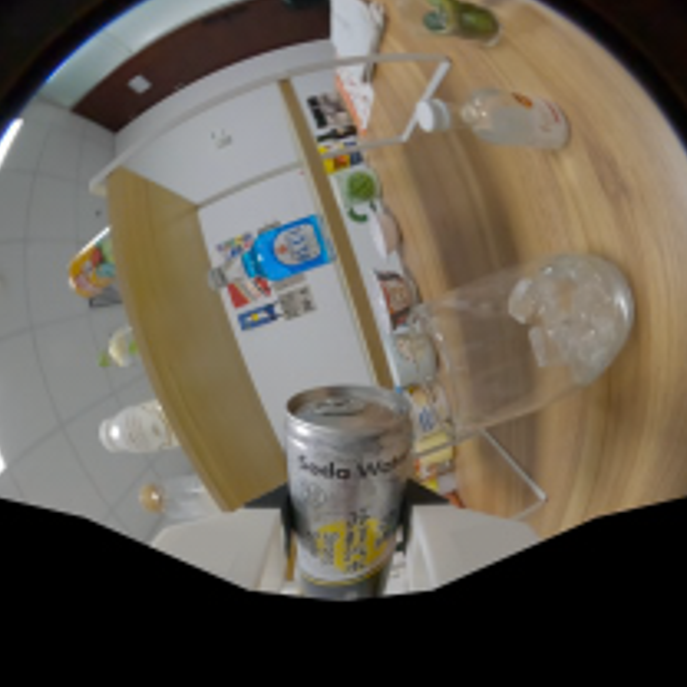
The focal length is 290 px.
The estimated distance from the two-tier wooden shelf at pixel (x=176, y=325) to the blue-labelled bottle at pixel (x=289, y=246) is 13.9 centimetres.
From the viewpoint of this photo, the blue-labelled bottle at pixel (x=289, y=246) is 18.8 centimetres away.
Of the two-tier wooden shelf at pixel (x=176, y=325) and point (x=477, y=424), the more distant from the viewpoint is the two-tier wooden shelf at pixel (x=176, y=325).
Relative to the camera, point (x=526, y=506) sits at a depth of 29.6 centimetres.
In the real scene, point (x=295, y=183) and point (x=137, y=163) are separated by 165.7 centimetres, point to point.
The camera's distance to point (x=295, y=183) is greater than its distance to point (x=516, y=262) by 159.8 centimetres.
